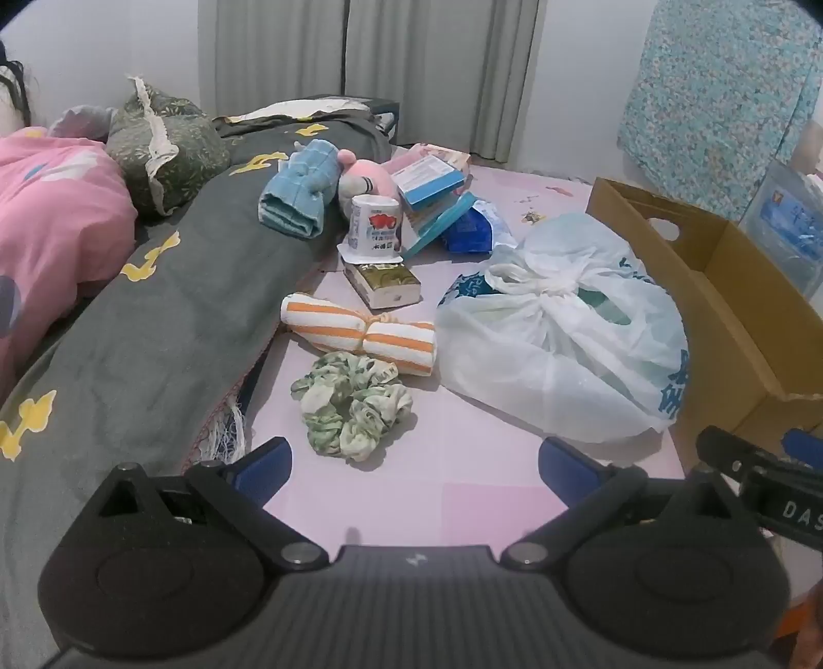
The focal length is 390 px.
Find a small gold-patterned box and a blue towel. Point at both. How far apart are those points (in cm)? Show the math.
Small gold-patterned box: pixel (383, 283), depth ≈ 35.0 cm
Blue towel: pixel (296, 190), depth ≈ 33.1 cm
Gap across the image ≈ 12.3 cm
Depth gap = 35.0 - 33.1 = 1.9 cm
Straight-line distance = √(gap across the image² + depth gap²) = √(12.3² + 1.9²) = 12.4 cm
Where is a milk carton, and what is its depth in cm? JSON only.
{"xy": [374, 227], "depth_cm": 35.9}
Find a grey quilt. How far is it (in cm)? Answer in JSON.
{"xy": [154, 309], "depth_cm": 23.4}
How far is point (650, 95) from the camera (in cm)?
130.1
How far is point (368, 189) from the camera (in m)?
0.378
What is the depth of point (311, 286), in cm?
36.9
